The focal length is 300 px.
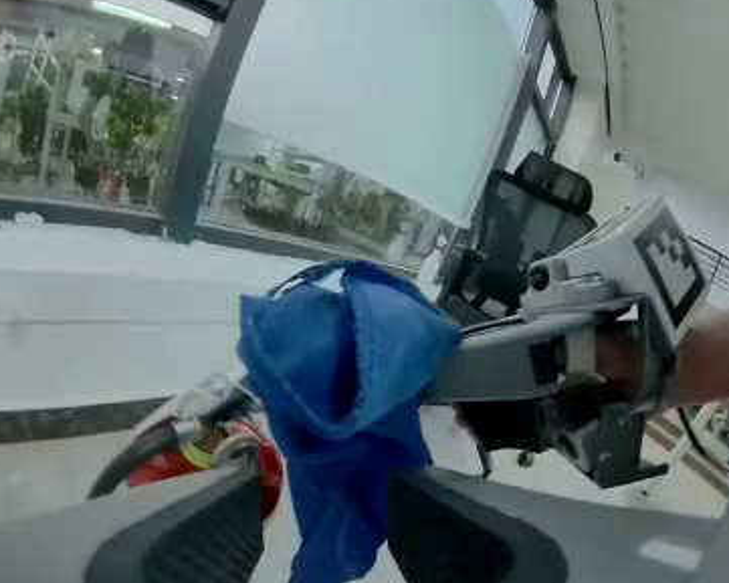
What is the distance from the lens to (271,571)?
408 millimetres

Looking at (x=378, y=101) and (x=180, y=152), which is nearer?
(x=180, y=152)

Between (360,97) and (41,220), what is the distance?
1.05 m

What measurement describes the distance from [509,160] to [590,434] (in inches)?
86.85

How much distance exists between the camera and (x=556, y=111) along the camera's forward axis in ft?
7.60

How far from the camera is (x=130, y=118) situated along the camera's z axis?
58.0 cm

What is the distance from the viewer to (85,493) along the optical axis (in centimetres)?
35.7

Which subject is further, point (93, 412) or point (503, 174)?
point (503, 174)

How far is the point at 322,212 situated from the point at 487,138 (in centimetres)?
127.5

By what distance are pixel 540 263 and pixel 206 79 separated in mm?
804

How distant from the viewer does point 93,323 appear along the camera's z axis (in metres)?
0.42

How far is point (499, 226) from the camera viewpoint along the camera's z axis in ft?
4.22

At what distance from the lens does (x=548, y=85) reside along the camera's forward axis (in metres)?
2.10

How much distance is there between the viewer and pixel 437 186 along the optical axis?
1585 millimetres

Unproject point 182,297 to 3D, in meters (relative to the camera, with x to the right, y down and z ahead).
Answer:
(-0.361, 0.007, 0.541)

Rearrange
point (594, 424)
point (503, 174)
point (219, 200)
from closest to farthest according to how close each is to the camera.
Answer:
point (594, 424)
point (219, 200)
point (503, 174)

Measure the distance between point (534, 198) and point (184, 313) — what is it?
139.4cm

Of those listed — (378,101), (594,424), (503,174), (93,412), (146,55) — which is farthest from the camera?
(503,174)

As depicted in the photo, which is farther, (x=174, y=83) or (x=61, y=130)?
(x=174, y=83)

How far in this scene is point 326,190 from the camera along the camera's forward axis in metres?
1.12

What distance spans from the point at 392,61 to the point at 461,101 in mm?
554

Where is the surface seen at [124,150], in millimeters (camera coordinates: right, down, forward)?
(-592, -378, 600)

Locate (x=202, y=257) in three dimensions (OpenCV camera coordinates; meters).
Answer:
(-0.400, -0.092, 0.695)
